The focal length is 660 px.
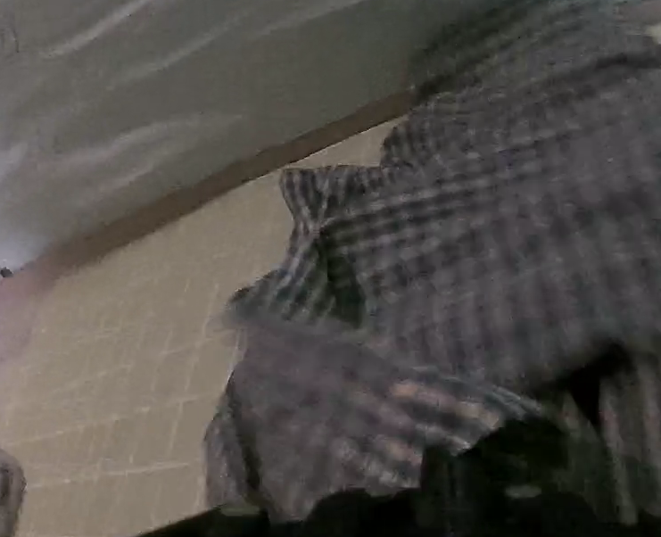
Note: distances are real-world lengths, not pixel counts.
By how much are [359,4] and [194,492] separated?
312 mm

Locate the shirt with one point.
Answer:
[585, 232]

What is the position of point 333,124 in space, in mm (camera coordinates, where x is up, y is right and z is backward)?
(110, 0, -499)

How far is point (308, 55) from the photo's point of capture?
44.7 centimetres

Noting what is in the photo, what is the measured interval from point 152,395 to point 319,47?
0.861 ft

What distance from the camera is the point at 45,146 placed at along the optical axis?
548mm

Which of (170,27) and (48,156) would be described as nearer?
(170,27)

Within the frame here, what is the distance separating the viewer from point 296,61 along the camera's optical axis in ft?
1.486

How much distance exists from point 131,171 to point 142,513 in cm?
30.5

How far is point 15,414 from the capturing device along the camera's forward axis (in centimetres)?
55.3

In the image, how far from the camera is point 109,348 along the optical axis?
1.713ft

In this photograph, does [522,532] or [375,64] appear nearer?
[522,532]

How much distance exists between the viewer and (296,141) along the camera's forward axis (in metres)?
0.516

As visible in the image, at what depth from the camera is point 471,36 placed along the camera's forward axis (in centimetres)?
39.9

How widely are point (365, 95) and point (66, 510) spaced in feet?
1.194

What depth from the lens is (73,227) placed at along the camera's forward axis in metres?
0.626

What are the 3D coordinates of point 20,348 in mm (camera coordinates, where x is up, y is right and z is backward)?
(-78, -332, -644)
